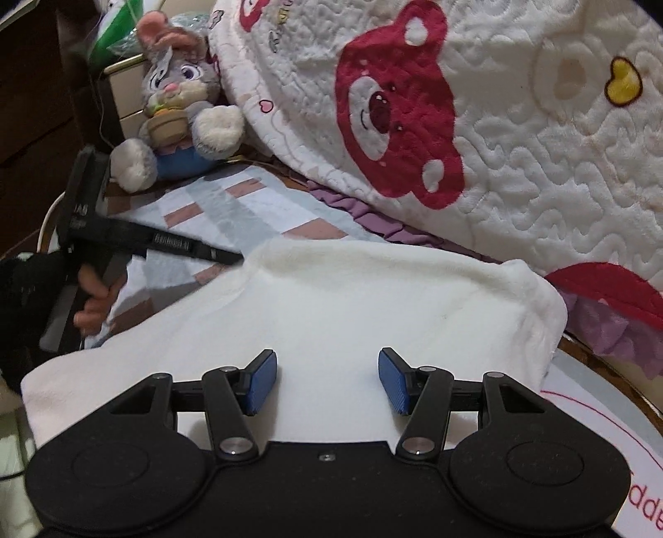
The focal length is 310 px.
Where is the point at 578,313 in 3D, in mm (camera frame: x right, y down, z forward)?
(238, 26, 216)

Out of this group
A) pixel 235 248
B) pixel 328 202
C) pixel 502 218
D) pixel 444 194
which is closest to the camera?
pixel 502 218

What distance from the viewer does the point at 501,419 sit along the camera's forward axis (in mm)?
61

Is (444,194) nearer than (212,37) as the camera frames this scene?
Yes

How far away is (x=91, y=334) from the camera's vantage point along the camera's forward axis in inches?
8.81

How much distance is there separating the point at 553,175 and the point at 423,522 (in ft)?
0.892

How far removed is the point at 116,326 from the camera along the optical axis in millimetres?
319

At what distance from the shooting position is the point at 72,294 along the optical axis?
0.668 ft

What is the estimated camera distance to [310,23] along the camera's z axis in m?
0.347

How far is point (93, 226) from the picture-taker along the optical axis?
194mm

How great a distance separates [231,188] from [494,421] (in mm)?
610

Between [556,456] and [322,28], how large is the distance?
0.505m

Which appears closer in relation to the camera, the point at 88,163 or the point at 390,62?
the point at 88,163

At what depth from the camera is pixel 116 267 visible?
0.752ft

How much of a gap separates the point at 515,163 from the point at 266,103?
20.53 inches

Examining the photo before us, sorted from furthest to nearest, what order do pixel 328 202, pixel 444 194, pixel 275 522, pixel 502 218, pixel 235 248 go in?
pixel 328 202, pixel 235 248, pixel 444 194, pixel 502 218, pixel 275 522

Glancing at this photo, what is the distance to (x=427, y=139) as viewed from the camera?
29.1 centimetres

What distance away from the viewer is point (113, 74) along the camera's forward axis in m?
0.535

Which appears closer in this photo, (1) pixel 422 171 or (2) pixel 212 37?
(1) pixel 422 171

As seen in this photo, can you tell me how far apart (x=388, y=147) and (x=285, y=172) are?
30.2cm

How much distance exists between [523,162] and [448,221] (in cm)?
11.6

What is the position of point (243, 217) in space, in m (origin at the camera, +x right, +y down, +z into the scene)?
(-0.130, -0.111, 0.478)

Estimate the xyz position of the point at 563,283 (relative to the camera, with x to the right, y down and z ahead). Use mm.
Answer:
(222, -3, 224)
